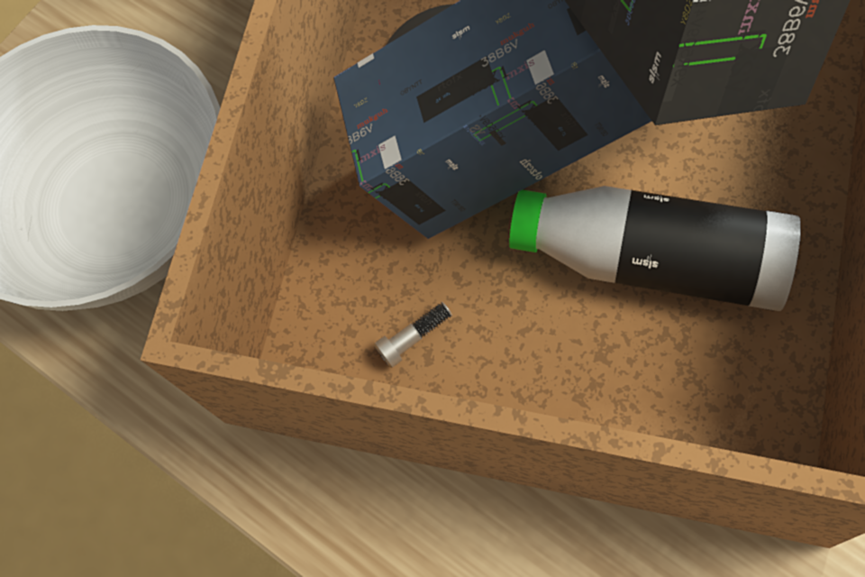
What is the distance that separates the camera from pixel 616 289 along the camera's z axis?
0.545m

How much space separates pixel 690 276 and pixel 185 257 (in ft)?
0.767

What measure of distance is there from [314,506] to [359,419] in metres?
0.097

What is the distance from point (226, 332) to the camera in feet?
1.631

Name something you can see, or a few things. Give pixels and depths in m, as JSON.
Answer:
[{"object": "bottle", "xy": [664, 242], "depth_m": 0.503}]

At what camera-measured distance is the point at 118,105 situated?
598 millimetres

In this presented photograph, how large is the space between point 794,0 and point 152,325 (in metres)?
0.279

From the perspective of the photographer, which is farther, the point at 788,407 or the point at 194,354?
the point at 788,407

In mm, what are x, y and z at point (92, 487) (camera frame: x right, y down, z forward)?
(-461, 269, 1444)

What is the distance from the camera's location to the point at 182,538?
140.7 centimetres

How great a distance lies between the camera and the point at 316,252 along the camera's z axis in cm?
56.9

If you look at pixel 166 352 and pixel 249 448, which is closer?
pixel 166 352

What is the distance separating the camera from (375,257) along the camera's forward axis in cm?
56.5

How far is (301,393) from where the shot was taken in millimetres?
425

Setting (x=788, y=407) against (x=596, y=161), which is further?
(x=596, y=161)

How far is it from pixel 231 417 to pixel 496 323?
141 millimetres

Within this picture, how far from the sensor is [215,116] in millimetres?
550

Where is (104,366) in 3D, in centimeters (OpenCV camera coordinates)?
(-17.4, 4.1, 56.4)
